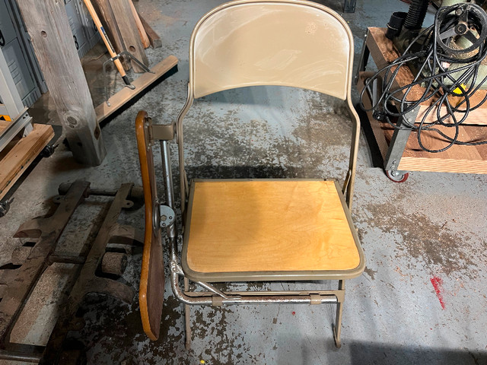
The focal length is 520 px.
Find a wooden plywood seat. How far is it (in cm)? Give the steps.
Position in the image: (269, 231)
Endpoints: (187, 230), (356, 236)
Apparent size = sqrt((356 - 187)^2 + (236 - 230)^2) = 169 px
Actual size: about 39.0 cm
Distance from the camera = focal length * actual size / apparent size = 520 * 39.0 / 169 = 120.0 cm
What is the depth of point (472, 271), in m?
1.520
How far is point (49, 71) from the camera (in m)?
1.604
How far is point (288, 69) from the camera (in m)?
1.289
